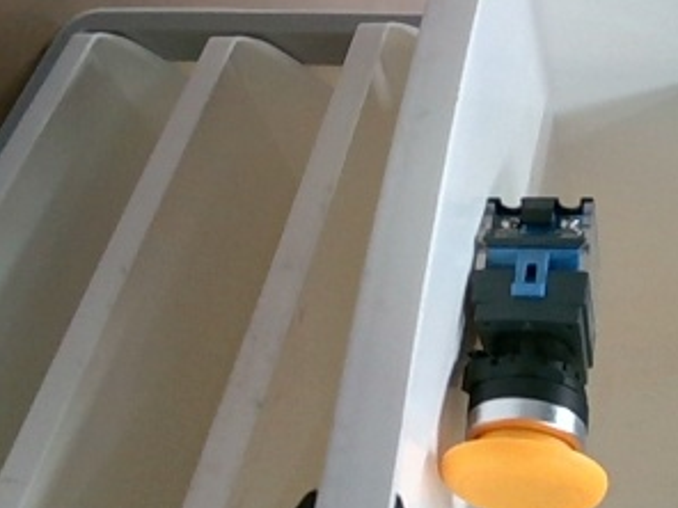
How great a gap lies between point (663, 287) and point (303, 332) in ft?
0.40

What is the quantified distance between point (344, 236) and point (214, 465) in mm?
86

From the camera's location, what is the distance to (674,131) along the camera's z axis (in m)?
0.31

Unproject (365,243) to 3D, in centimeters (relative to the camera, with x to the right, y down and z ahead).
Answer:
(0.9, -0.4, 29.3)

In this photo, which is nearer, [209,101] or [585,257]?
[585,257]

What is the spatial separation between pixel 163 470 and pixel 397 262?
16.8 cm

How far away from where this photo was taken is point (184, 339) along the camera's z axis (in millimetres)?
313

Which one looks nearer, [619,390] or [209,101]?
[619,390]

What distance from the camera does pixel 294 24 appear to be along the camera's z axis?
1.193ft

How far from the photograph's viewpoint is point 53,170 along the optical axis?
365mm

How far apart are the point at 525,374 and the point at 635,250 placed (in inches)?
4.78

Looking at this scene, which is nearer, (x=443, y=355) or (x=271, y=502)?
(x=443, y=355)

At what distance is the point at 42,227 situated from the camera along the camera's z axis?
361 mm

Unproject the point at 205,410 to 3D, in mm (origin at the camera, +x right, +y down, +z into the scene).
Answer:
(-45, 53, 309)

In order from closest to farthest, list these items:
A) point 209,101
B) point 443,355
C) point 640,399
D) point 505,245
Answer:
point 443,355 < point 505,245 < point 640,399 < point 209,101

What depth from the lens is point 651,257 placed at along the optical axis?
298 mm

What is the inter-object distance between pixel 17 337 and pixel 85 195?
0.07 meters

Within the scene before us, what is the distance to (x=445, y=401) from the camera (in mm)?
207

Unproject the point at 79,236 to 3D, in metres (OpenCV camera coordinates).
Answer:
(-0.103, -0.007, 0.364)

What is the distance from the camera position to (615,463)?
26.9cm

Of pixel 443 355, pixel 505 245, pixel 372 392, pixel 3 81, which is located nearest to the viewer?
pixel 372 392

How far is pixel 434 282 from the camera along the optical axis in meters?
0.20

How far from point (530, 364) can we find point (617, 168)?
0.458 feet
